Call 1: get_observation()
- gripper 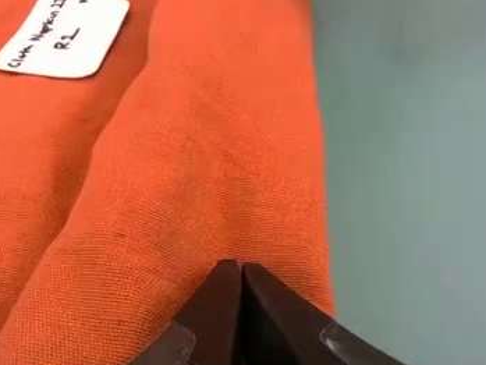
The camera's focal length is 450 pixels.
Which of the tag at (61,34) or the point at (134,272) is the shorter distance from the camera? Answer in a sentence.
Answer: That's the point at (134,272).
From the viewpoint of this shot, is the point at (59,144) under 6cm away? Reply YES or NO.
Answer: NO
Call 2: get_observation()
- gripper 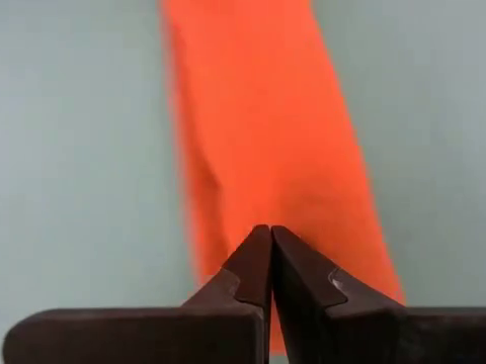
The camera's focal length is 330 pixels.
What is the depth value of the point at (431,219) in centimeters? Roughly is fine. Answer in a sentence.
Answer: I'd estimate 12cm.
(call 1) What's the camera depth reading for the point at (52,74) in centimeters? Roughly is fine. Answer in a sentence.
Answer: It's about 15cm away.
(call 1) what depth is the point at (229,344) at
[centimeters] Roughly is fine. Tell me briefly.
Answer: Looks like 7cm.
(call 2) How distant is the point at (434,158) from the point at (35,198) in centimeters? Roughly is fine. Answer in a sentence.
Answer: That's roughly 17cm.
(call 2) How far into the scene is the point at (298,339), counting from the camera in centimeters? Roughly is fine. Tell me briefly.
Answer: Maybe 7cm.
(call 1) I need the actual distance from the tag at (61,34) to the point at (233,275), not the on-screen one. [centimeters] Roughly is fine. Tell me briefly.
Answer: 11cm or so.
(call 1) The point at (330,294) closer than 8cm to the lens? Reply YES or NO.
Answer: NO
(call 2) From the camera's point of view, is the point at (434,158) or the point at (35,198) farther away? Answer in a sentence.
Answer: It's the point at (35,198).
